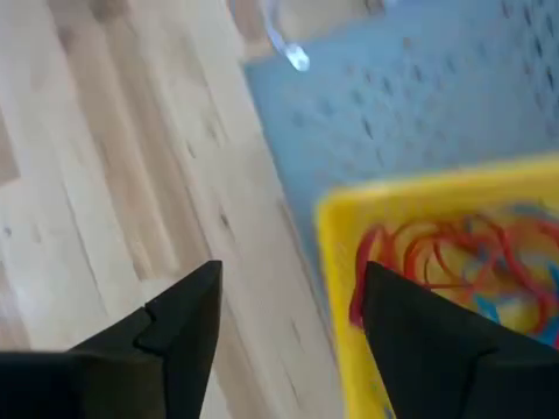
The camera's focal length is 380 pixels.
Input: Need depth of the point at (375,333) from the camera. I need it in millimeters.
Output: 94
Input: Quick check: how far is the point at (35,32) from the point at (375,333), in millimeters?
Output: 453
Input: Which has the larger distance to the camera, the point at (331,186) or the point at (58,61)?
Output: point at (58,61)
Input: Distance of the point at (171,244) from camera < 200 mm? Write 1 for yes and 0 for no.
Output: 0
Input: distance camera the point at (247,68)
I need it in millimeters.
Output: 204
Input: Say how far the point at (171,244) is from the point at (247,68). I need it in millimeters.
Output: 213
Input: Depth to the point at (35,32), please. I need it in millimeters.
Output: 378
